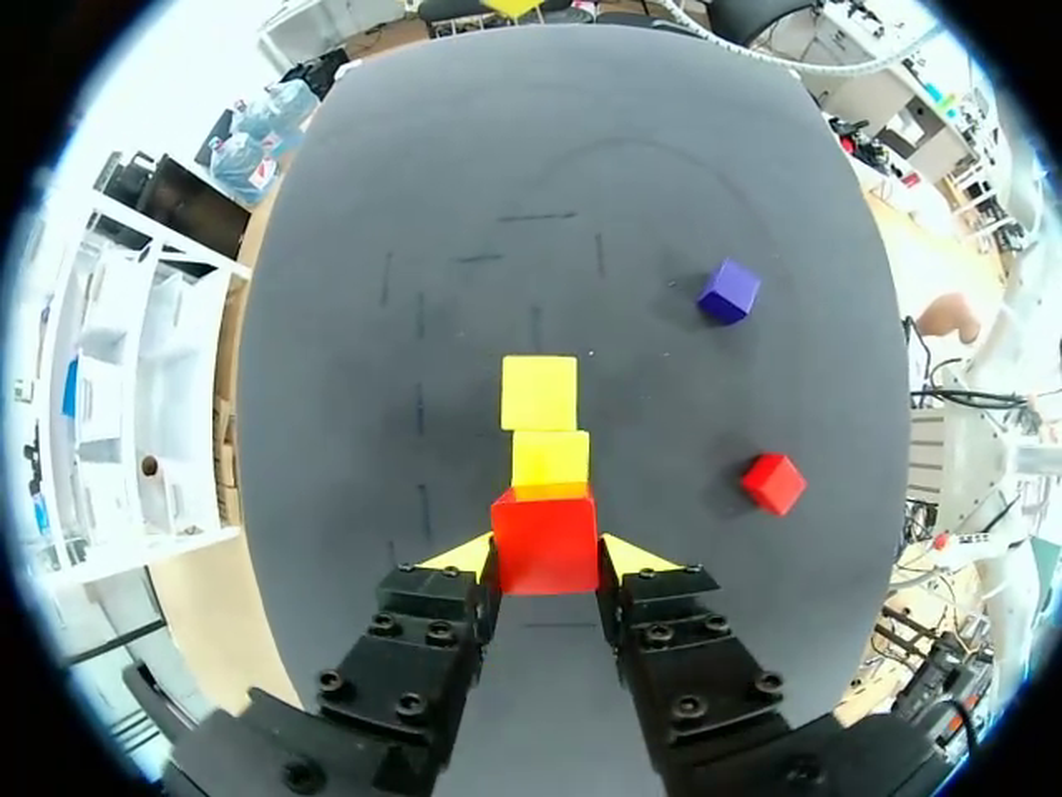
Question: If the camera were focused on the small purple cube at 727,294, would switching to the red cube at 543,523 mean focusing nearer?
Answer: Yes.

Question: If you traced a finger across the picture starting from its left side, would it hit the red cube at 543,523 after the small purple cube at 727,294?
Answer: No.

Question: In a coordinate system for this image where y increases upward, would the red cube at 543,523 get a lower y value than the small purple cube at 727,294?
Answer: Yes.

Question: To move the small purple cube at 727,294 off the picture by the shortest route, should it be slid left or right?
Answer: Right.

